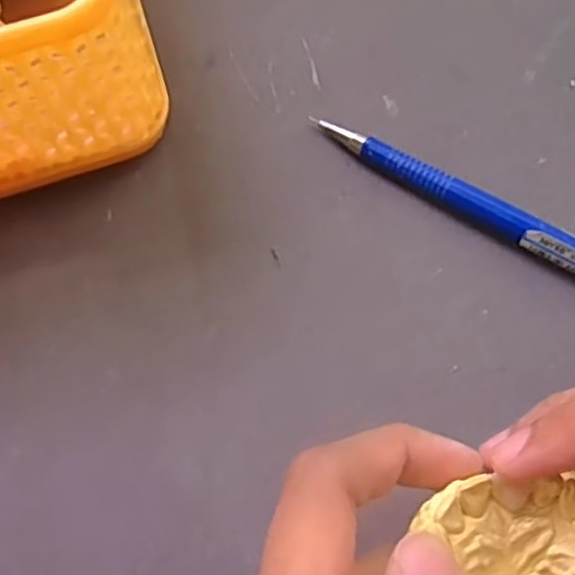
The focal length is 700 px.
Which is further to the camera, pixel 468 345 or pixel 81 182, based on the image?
pixel 81 182

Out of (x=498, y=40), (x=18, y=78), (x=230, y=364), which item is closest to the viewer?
(x=18, y=78)

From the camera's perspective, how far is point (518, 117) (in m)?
0.215

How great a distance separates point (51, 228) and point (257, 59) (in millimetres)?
82

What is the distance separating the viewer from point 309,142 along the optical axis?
217 millimetres

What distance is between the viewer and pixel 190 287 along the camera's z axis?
8.18 inches

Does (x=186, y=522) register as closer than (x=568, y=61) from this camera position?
Yes

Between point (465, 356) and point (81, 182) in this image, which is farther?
point (81, 182)

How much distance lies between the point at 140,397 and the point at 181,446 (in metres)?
0.017

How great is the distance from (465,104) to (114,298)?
0.123m

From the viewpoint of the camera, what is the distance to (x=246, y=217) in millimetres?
212

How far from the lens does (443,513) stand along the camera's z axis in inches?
5.82

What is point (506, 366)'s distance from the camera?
0.628 feet

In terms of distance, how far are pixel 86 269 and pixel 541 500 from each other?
0.139 m

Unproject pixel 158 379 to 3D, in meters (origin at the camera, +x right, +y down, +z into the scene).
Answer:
(-0.034, 0.025, 0.199)

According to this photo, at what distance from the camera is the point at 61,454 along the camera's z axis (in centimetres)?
19.5

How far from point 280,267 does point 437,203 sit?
50 millimetres

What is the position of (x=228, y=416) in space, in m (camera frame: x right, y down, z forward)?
(-0.015, 0.035, 0.195)

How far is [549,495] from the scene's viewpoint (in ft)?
0.497

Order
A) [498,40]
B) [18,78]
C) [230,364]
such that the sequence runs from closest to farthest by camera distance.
[18,78]
[230,364]
[498,40]

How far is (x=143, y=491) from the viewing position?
19.1cm

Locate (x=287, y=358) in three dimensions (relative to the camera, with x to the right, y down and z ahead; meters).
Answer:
(0.001, 0.020, 0.199)

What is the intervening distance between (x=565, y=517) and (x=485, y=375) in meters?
0.049
